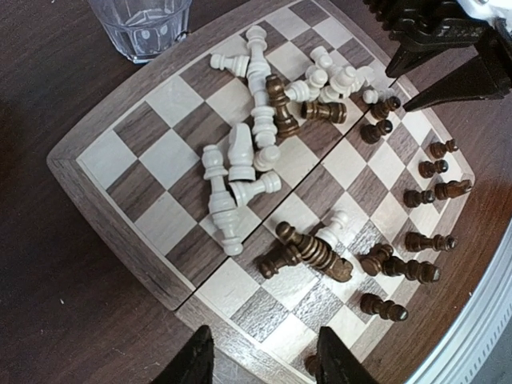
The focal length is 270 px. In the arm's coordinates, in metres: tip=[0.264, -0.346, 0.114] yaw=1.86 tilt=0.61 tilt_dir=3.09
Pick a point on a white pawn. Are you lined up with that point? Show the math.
White pawn: pixel (269, 183)
Where the gripper would land if it went straight down: (239, 297)
Gap right in the image ≈ 0.017 m
Gap up in the image ≈ 0.073 m
Image right, in the arm's axes = (cos(yaw), sin(yaw)) = (cos(1.86), sin(1.86)) = (-0.285, 0.958)
Image up, in the arm's axes = (-sin(yaw), cos(yaw)) = (-0.958, -0.285)
Move = gap right × image right + gap up × image up = 0.017 × (-0.285, 0.958) + 0.073 × (-0.958, -0.285) = (-0.075, -0.005) m
New position = tip + move = (0.264, -0.346) + (-0.075, -0.005) = (0.189, -0.351) m
Distance to move = √((-0.075)² + (-0.005)²) = 0.075 m
Lined up (within 0.02 m)? 0.075 ≥ 0.02, so no
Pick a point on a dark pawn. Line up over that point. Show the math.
Dark pawn: pixel (372, 134)
Where the gripper would land if it went straight down: (239, 297)
Gap right in the image ≈ 0.098 m
Gap up in the image ≈ 0.117 m
Image right, in the arm's axes = (cos(yaw), sin(yaw)) = (cos(1.86), sin(1.86)) = (-0.285, 0.958)
Image up, in the arm's axes = (-sin(yaw), cos(yaw)) = (-0.958, -0.285)
Move = gap right × image right + gap up × image up = 0.098 × (-0.285, 0.958) + 0.117 × (-0.958, -0.285) = (-0.140, 0.061) m
New position = tip + move = (0.264, -0.346) + (-0.140, 0.061) = (0.124, -0.285) m
Distance to move = √((-0.140)² + 0.061²) = 0.153 m
Lined up before moving (within 0.02 m)? 0.153 ≥ 0.02, so no
